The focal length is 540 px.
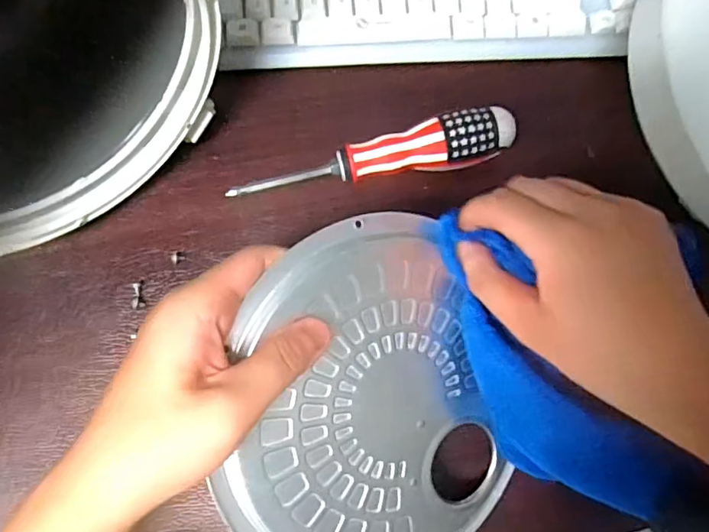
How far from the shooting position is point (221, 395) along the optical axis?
203 millimetres

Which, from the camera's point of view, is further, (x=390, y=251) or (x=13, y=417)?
(x=13, y=417)

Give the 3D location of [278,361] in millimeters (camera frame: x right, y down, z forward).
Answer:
(-31, 38, 216)

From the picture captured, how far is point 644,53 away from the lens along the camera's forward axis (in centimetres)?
30.7

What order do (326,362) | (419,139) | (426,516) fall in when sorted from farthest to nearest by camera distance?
(419,139) > (426,516) > (326,362)

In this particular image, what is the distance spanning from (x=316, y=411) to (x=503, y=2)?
1.030 ft

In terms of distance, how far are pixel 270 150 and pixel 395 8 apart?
134 millimetres

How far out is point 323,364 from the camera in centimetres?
24.4

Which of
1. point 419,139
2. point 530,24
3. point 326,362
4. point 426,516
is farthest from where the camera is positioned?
point 530,24

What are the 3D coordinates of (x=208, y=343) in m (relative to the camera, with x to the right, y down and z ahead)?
(-0.057, 0.030, 0.210)

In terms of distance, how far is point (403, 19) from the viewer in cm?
37.4

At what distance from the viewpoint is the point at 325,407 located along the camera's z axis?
246mm

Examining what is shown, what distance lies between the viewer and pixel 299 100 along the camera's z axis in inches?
14.79

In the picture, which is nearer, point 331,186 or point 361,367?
point 361,367

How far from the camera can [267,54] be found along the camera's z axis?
0.362m

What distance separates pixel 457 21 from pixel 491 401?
26.4 cm

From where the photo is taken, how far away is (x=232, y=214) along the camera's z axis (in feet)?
1.125

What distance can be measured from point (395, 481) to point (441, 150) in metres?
0.195

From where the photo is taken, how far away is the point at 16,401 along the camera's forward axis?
11.93 inches

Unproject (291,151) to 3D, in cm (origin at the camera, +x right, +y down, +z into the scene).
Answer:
(-4.3, -7.8, 36.8)

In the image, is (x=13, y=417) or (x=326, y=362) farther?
(x=13, y=417)

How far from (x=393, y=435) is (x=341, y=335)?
59mm

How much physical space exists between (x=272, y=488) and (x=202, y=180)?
20.1 cm
